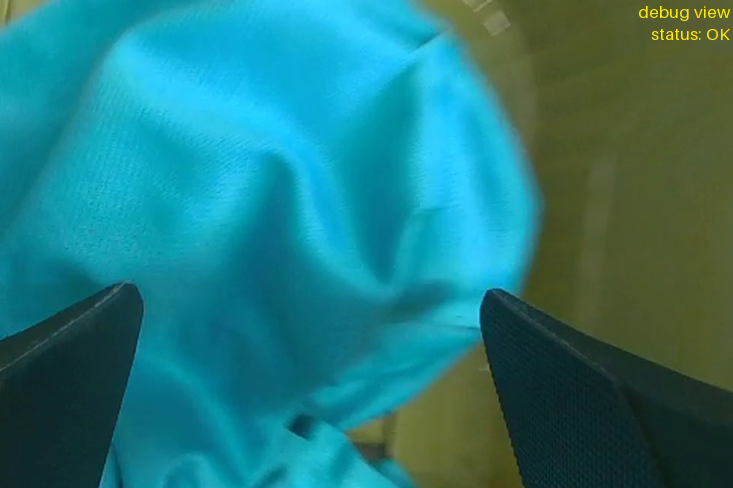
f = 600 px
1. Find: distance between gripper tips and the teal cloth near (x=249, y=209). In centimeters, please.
2.7 centimeters.
